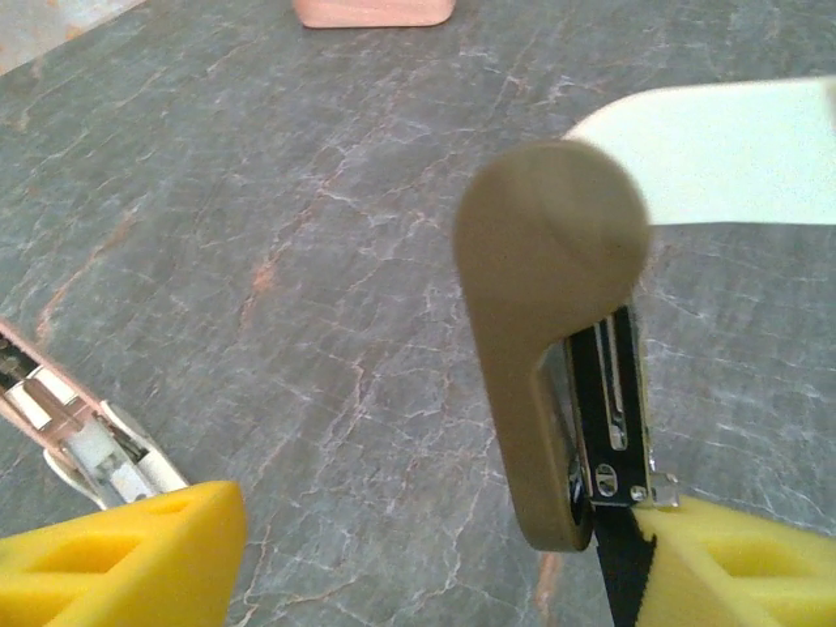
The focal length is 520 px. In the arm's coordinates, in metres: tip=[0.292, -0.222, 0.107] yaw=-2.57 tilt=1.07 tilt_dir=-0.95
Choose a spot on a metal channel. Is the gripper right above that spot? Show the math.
Metal channel: at (615, 406)
Where the gripper would land: (449, 581)
Offset right in the picture: about 0.033 m
Offset up in the picture: about 0.009 m
Picture right, in the arm's axes = (cos(yaw), sin(yaw)) = (cos(-2.57), sin(-2.57)) = (-0.841, -0.541)
Picture up, in the arm's axes = (-sin(yaw), cos(yaw)) = (0.541, -0.841)
Move = offset right * picture right + offset up * picture up = 0.033 * (-0.841, -0.541) + 0.009 * (0.541, -0.841) = (-0.023, -0.025) m
Goal = tip + move = (0.292, -0.222) + (-0.023, -0.025) = (0.269, -0.247) m
Distance to move = sqrt((-0.023)^2 + (-0.025)^2) = 0.034 m
Lined up (within 0.02 m)? 0.034 >= 0.02, so no
